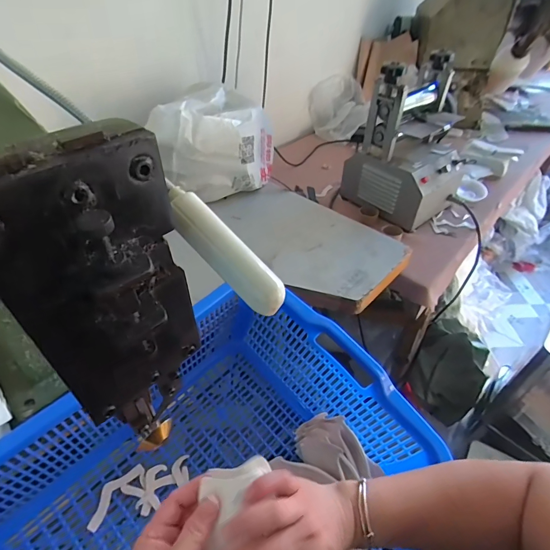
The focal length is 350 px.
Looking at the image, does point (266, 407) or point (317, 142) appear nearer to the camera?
point (266, 407)

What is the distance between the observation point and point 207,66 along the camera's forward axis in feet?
2.554

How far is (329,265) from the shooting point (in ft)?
1.981

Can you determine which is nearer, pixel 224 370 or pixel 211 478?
pixel 211 478

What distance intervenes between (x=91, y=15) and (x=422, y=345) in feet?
3.306

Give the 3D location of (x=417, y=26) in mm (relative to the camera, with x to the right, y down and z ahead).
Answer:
(454, -790, 1123)

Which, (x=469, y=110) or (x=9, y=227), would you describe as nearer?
(x=9, y=227)

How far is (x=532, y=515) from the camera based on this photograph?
11.69 inches

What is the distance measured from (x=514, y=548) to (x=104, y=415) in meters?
0.356

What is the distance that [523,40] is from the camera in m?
1.119

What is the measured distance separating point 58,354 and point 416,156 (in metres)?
0.820

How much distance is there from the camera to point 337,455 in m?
0.523

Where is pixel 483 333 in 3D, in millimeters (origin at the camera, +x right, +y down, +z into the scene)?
(790, 220, 1338)

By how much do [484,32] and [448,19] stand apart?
0.116m

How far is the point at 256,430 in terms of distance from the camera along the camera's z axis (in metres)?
0.567

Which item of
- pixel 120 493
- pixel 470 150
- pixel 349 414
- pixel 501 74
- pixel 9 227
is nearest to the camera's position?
pixel 9 227

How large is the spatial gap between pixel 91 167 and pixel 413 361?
939 millimetres

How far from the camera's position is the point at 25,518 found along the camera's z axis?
0.446 m

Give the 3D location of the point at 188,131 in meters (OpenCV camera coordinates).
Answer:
(-0.149, -0.246, 0.606)

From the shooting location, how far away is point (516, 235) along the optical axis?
62.31 inches

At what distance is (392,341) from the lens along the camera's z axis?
0.932m

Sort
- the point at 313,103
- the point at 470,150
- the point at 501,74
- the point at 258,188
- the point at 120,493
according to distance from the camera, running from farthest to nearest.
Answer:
the point at 501,74 > the point at 313,103 > the point at 470,150 > the point at 258,188 > the point at 120,493

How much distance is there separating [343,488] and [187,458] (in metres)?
0.268
